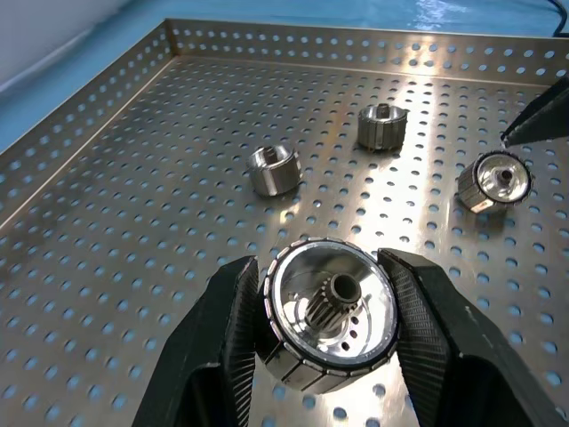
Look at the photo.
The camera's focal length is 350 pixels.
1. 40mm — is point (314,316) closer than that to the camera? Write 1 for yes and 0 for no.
0
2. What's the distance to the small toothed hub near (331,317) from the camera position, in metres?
The camera is 0.085m from the small toothed hub near (331,317).
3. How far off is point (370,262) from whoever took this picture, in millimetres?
About 96mm.
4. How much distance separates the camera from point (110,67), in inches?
Roughly 14.5in from the viewpoint.
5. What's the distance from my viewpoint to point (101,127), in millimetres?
Around 375mm.
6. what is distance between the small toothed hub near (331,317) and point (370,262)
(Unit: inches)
The distance is about 0.8in.
